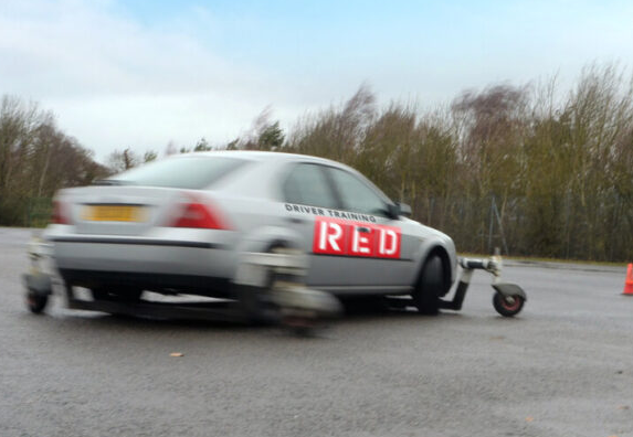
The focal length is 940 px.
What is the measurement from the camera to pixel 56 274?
7998 mm

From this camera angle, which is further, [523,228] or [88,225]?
[523,228]

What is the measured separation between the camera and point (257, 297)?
294 inches

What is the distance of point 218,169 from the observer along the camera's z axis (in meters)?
7.95

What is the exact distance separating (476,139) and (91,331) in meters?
31.8

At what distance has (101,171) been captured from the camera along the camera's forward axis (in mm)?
75179

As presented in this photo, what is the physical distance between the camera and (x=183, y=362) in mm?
6220

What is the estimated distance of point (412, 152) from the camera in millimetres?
36528

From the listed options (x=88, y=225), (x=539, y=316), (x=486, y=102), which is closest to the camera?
(x=88, y=225)

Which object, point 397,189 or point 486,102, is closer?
point 397,189

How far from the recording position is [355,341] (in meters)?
7.60

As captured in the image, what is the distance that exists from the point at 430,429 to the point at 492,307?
22.5 feet

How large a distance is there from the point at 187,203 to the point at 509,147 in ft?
90.3

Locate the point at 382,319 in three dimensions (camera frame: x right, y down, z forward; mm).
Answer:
(666, 1015, 9410)

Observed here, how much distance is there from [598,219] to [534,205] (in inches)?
93.8

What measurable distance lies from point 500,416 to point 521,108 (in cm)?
3158

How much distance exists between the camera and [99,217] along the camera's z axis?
300 inches

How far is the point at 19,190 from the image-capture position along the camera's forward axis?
54453mm

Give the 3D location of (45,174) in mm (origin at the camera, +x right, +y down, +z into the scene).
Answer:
(-17627, -2842, 60971)

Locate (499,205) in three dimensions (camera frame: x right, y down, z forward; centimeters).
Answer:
(621, -43, 3169)

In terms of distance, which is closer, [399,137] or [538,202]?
[538,202]

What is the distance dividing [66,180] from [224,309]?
196ft

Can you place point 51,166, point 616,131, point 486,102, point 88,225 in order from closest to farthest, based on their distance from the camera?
point 88,225, point 616,131, point 486,102, point 51,166
